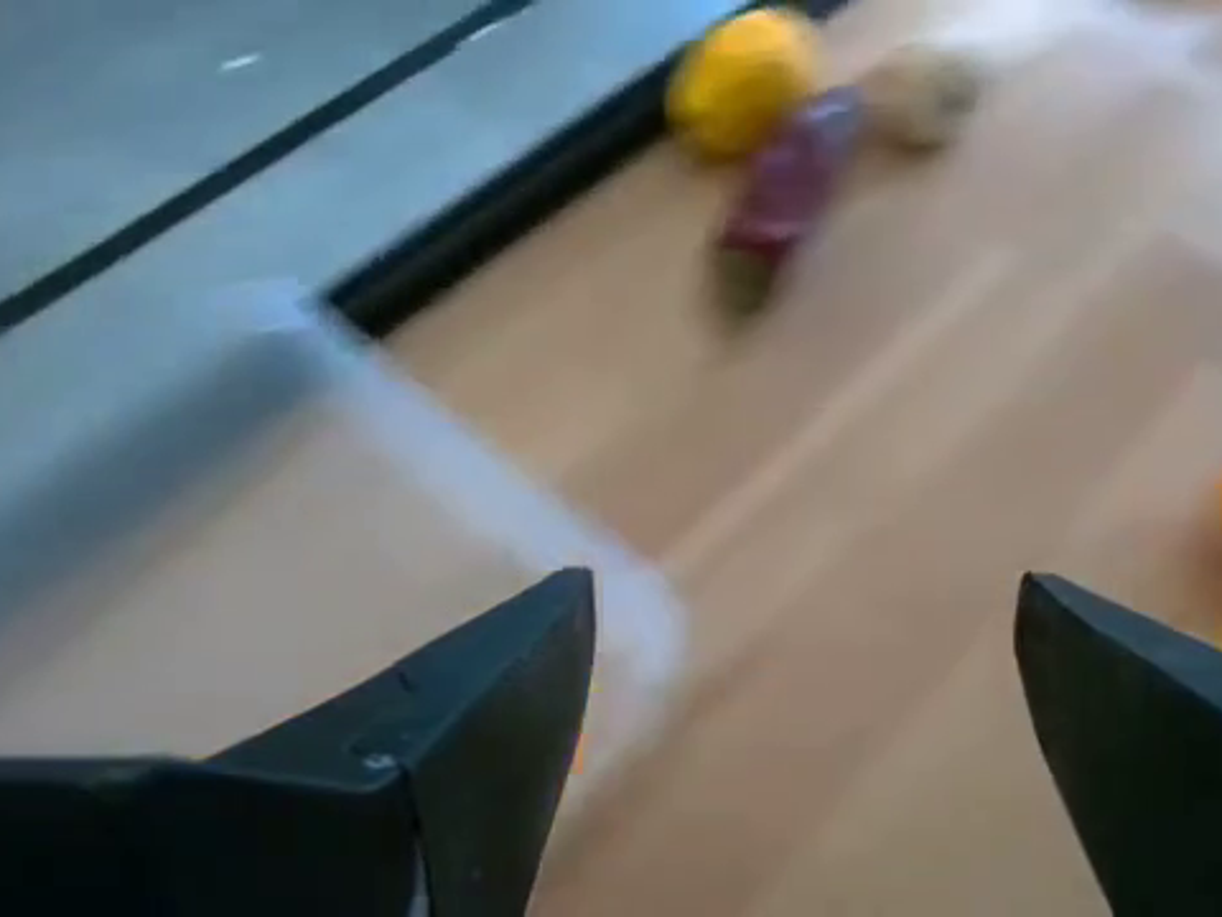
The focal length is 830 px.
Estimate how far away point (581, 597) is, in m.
0.101
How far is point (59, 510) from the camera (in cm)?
26.7
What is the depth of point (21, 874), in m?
0.038
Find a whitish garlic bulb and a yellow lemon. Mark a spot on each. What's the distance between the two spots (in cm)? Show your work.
Whitish garlic bulb: at (922, 85), depth ≈ 34.9 cm
Yellow lemon: at (747, 75), depth ≈ 33.8 cm
Gap in the image plane ≈ 7.5 cm
Depth gap = 34.9 - 33.8 = 1.1 cm
Total distance = √(gap in the image plane² + depth gap²) = √(7.5² + 1.1²) = 7.6 cm
